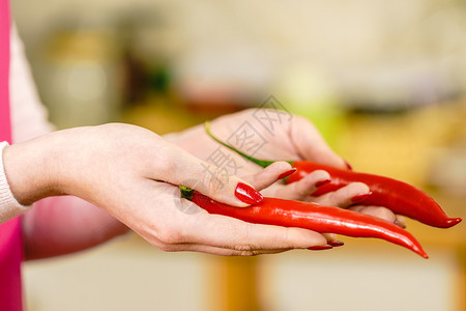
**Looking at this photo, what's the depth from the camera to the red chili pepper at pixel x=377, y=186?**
In this image, the depth of the red chili pepper at pixel x=377, y=186 is roughly 0.541 m.

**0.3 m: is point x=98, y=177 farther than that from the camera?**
yes

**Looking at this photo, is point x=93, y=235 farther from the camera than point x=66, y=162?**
yes

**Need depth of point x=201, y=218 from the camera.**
In camera coordinates, point x=201, y=218 has a depth of 0.455 m.

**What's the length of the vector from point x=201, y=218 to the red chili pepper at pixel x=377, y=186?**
The estimated distance from the red chili pepper at pixel x=377, y=186 to point x=201, y=218 is 0.138 m.

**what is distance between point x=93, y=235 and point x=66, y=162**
The segment joining point x=93, y=235 and point x=66, y=162 has a length of 0.167 m.

